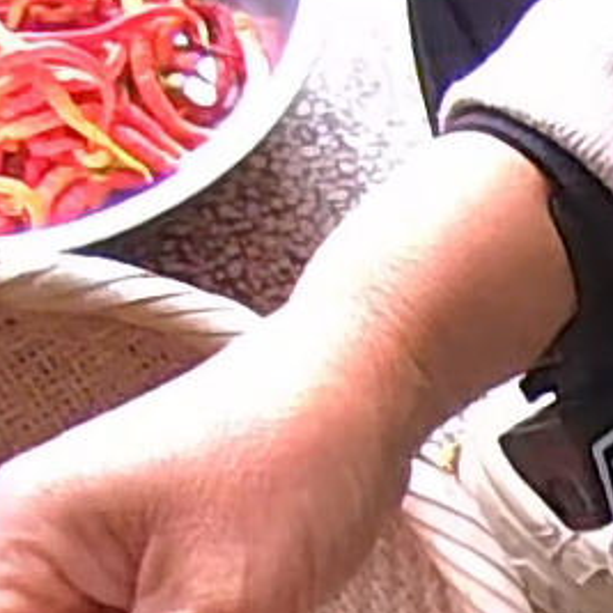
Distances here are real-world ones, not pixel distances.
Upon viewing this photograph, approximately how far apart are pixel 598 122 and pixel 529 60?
1.12 inches

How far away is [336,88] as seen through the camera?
0.823 metres

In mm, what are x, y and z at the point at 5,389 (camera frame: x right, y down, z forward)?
(-152, 42, 662)

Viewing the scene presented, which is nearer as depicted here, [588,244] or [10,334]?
[588,244]

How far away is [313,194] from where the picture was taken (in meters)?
0.786

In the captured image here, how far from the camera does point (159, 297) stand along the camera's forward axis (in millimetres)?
600

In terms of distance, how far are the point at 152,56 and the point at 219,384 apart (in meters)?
0.547

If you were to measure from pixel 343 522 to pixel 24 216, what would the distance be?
536mm

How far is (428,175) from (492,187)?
0.018 metres

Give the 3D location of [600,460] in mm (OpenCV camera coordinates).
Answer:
(68, 36, 306)

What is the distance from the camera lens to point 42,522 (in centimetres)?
24.6

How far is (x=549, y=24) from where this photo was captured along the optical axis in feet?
1.014

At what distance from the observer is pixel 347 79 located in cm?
82.4

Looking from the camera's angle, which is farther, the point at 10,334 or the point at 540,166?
the point at 10,334

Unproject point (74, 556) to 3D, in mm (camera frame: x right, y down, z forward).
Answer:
(-44, 47, 247)

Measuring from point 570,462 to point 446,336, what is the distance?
60mm

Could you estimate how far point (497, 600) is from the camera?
1.741 ft

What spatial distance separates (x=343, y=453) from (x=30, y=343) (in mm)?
429

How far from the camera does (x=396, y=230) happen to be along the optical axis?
0.952 ft

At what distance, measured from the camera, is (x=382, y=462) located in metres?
0.259
